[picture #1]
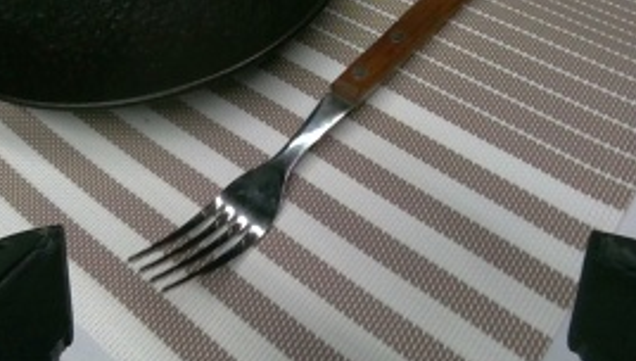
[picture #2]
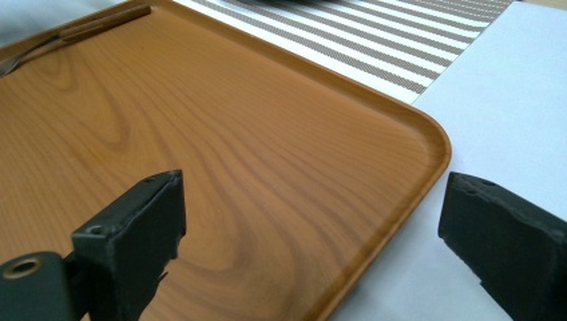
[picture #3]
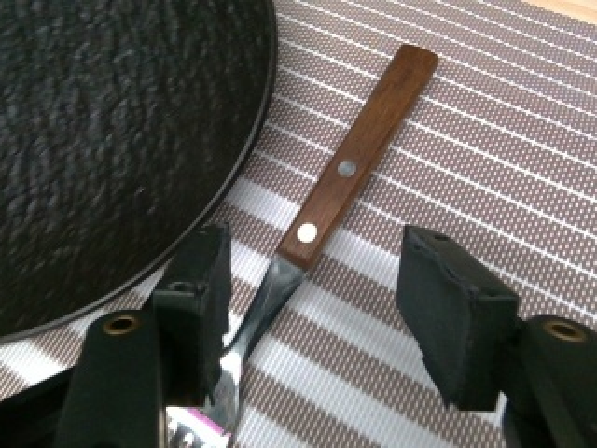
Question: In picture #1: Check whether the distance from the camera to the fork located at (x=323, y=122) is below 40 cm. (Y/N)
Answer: Y

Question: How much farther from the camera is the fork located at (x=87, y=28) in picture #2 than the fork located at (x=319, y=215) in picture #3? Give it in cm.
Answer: 16.8

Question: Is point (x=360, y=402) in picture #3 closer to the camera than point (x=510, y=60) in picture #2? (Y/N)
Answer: Y

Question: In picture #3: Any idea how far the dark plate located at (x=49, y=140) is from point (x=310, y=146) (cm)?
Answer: 10.5

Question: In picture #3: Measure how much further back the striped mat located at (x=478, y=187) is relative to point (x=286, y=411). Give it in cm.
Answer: 2.1

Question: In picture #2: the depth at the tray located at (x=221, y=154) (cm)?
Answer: 18.6

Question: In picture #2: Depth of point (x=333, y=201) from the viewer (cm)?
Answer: 15.8

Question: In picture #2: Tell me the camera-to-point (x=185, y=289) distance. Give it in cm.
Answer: 13.4

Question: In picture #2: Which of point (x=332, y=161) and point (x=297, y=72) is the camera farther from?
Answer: point (x=297, y=72)

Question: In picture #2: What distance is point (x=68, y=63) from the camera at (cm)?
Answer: 27.6

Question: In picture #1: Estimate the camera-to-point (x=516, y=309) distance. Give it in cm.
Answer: 17.6

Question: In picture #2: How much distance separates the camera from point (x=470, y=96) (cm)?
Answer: 21.0

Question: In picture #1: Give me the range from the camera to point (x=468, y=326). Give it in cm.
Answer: 17.3

